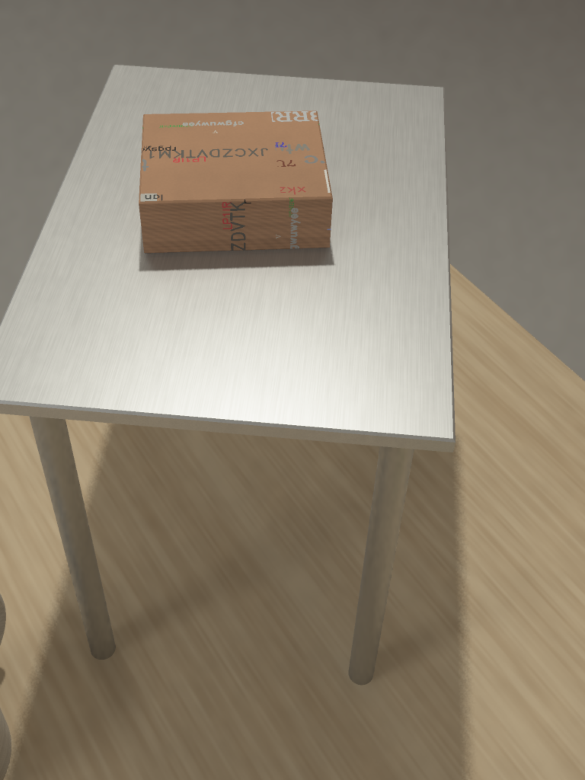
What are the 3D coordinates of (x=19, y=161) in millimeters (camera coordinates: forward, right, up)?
(2219, -625, 524)

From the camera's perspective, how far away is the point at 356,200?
0.47m

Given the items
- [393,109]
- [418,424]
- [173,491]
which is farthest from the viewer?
[173,491]

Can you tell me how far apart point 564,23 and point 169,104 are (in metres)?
2.53

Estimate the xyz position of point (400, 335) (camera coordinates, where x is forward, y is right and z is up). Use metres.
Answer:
(0.406, 0.045, 0.023)

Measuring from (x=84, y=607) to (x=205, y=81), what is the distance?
0.30 meters

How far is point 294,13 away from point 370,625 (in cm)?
254.1

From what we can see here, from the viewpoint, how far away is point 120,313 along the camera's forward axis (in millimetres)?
411

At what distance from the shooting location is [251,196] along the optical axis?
0.42m

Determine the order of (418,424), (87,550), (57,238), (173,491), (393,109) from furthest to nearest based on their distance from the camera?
1. (173,491)
2. (393,109)
3. (87,550)
4. (57,238)
5. (418,424)

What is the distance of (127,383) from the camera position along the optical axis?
383 mm

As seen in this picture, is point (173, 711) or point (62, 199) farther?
point (173, 711)

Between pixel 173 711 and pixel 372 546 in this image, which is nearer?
pixel 372 546

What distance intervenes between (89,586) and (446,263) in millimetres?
247

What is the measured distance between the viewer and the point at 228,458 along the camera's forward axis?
0.67m

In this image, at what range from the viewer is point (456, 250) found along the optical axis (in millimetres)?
2034

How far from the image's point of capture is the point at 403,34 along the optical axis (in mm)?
2680

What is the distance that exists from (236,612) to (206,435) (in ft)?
0.47

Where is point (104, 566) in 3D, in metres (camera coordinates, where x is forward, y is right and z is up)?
(0.607, -0.118, -0.110)

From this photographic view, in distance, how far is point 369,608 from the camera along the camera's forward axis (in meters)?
0.50

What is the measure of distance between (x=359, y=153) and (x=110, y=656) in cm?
31.7

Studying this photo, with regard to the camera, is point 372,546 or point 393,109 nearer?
point 372,546

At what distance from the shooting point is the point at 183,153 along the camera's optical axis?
1.457ft
